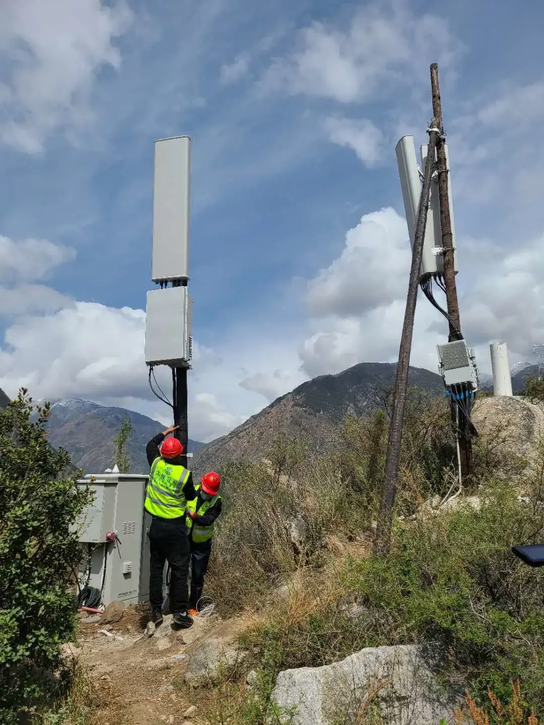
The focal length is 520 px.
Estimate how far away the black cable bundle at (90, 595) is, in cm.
655.9
